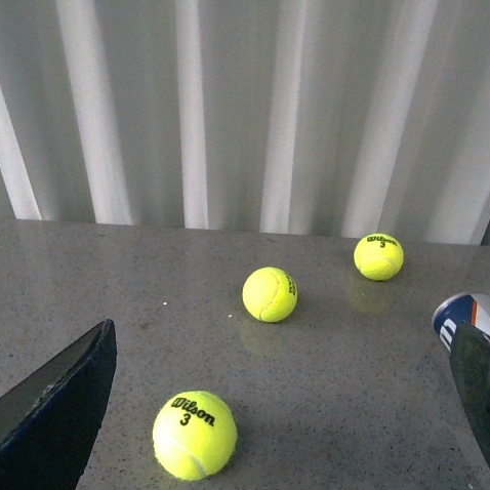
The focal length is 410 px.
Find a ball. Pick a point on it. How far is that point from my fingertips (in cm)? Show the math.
Where the fingertips would meet: pixel (278, 338), depth: about 10.2 cm
Ball: pixel (194, 433), depth: about 31.1 cm
Ahead = object depth - fingertip depth = 31.1 - 10.2 = 20.9 cm
Right of the fingertips: about -4.6 cm
Down from the fingertips: about 11.7 cm
Straight-line distance = sqrt(ahead^2 + right^2 + down^2) = sqrt(20.9^2 + (-4.6)^2 + 11.7^2) = 24.4 cm
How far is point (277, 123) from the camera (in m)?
0.615
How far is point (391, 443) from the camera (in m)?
0.378
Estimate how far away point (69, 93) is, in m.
0.610
